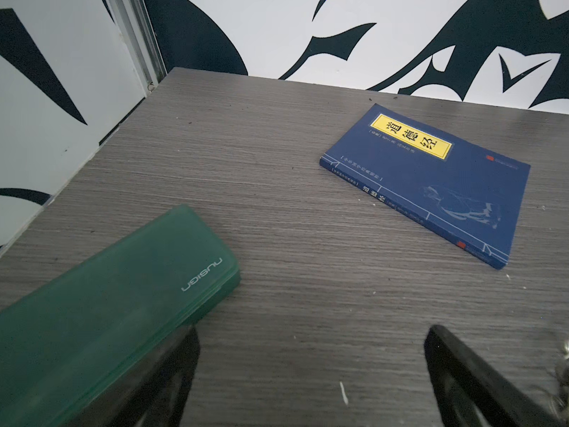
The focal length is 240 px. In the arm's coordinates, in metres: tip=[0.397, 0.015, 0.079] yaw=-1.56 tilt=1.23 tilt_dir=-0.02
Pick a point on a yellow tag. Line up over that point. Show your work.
Yellow tag: pixel (408, 134)
Where the gripper would land: (297, 377)
Error right in the picture ≈ 0.126 m
Error up in the picture ≈ 0.224 m
Picture right, in the arm's axes = (cos(yaw), sin(yaw)) = (cos(-1.56), sin(-1.56)) = (0.011, -1.000)
Picture up, in the arm's axes = (-sin(yaw), cos(yaw)) = (1.000, 0.011)
Move = error right * picture right + error up * picture up = 0.126 * (0.011, -1.000) + 0.224 * (1.000, 0.011) = (0.225, -0.124) m
Goal = tip + move = (0.397, 0.015) + (0.225, -0.124) = (0.622, -0.109) m
Distance to move = sqrt(0.225^2 + (-0.124)^2) = 0.257 m
Already lined up (within 0.02 m)? 0.257 >= 0.02, so no
